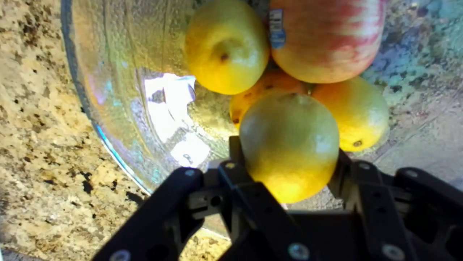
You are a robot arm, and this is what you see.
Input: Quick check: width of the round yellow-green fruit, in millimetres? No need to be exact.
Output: approx. 49 millimetres
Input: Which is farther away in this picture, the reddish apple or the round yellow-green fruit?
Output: the reddish apple
